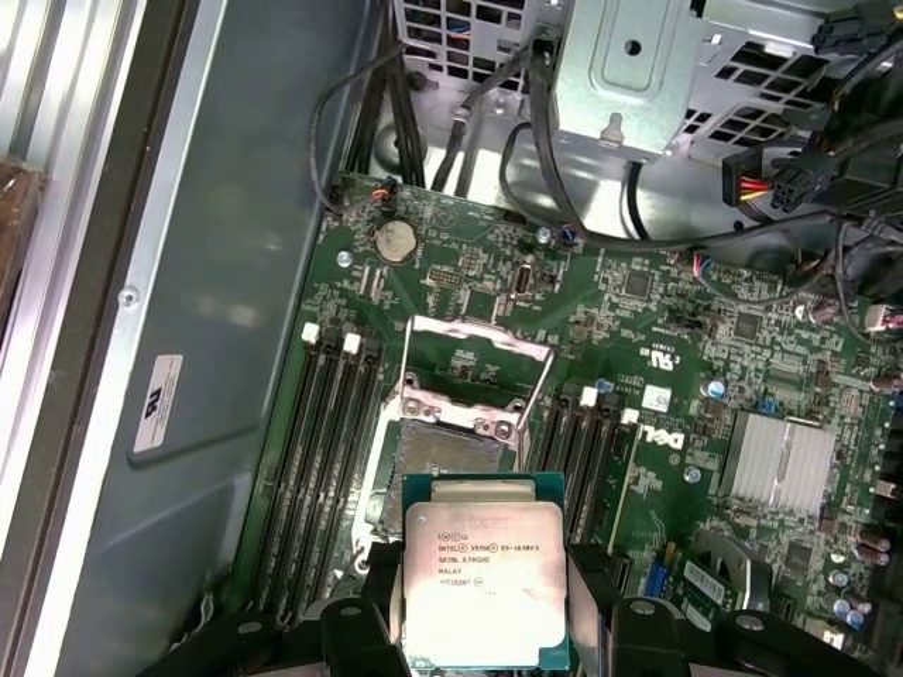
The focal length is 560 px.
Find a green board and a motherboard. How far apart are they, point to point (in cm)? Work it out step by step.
Green board: pixel (628, 320), depth ≈ 28.0 cm
Motherboard: pixel (713, 429), depth ≈ 27.7 cm
Offset across the image ≈ 6.8 cm
Depth offset = 28.0 − 27.7 = 0.3 cm
Straight-line distance = √(offset across the image² + depth offset²) = √(6.8² + 0.3²) = 6.8 cm
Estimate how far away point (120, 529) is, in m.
0.170
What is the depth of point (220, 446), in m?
0.232
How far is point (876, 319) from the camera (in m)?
0.276
